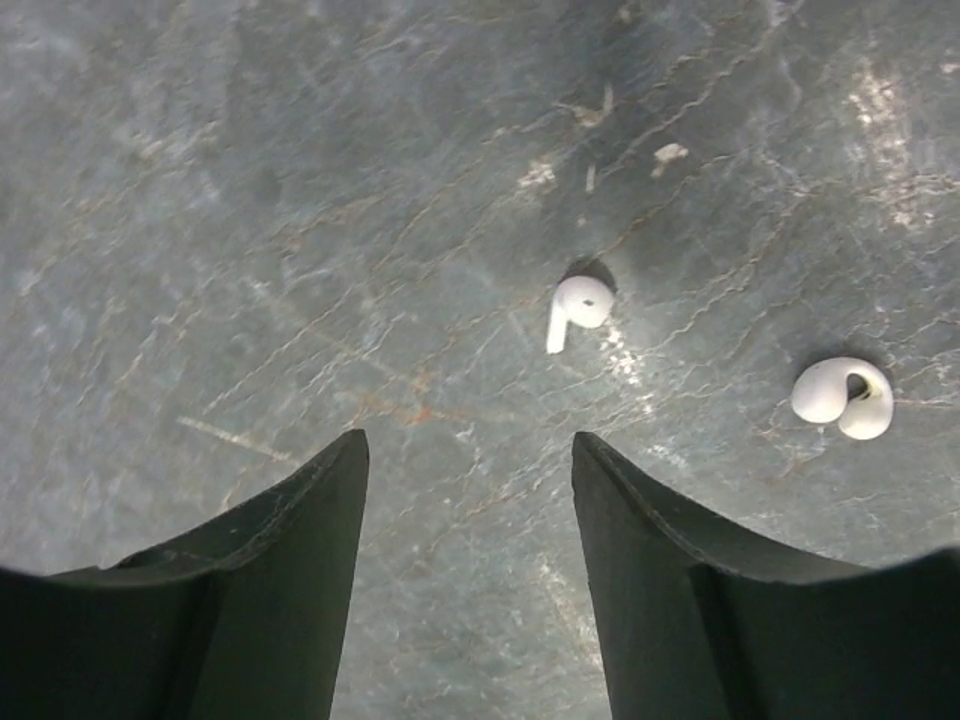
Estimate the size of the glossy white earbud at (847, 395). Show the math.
Real span ≈ 2.8 cm
Edge pixels: (800, 378), (893, 412)
Apparent span = √((893 - 800)² + (412 - 378)²) = 99 px
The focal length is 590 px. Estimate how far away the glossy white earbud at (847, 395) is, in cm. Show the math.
Distance = focal length × real span / apparent span = 590 × 2.8 / 99 = 16.7 cm
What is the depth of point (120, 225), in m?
0.243
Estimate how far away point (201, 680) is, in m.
0.061
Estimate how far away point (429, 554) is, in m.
0.281
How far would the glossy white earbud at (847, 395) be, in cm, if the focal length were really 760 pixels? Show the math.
Distance = focal length × real span / apparent span = 760 × 2.8 / 99 = 21.5 cm
